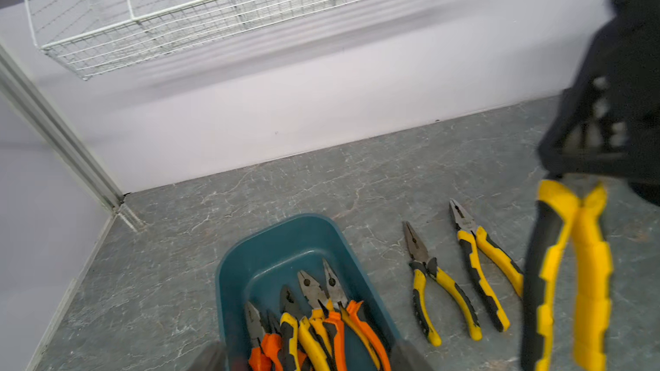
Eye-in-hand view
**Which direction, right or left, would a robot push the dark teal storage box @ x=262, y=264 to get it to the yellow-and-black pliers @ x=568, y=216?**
Right.

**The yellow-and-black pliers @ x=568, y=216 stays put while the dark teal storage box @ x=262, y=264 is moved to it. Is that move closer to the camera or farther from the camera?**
Closer.

